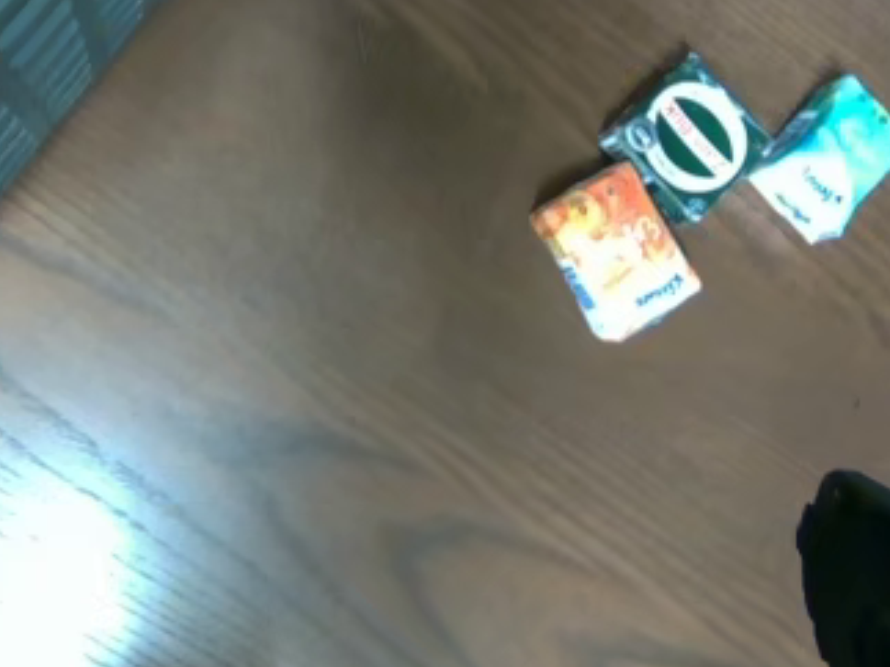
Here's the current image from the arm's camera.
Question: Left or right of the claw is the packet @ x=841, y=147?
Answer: Right

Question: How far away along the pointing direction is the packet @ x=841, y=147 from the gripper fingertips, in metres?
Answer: Approx. 0.349 metres

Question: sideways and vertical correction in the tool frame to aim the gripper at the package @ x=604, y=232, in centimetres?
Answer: Right 11.6 centimetres, then down 12.7 centimetres

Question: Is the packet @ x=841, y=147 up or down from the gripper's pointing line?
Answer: Down

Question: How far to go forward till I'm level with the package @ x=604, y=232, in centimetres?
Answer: Approx. 30.9 centimetres

